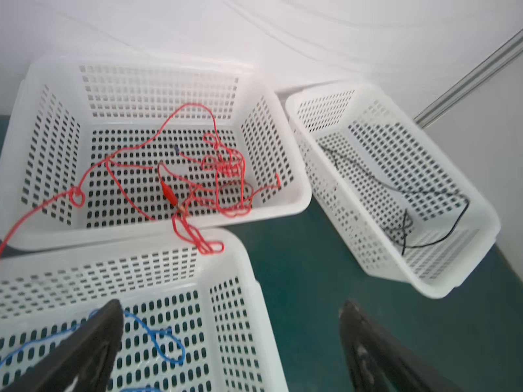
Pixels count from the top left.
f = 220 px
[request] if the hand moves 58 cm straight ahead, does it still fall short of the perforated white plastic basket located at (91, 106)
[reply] no
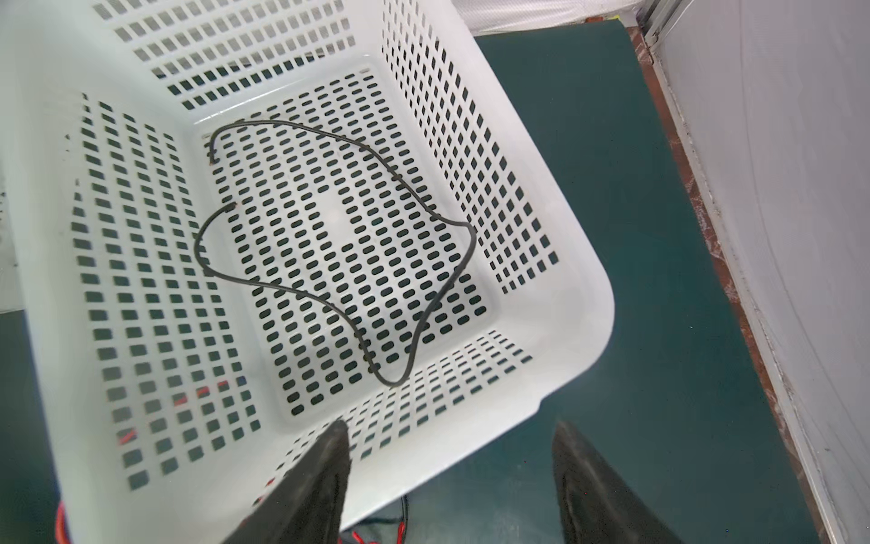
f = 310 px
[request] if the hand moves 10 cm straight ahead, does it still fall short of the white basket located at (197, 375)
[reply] no
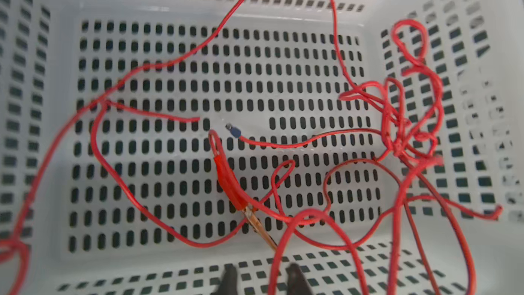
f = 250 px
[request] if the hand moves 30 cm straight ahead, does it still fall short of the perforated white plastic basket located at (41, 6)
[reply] no
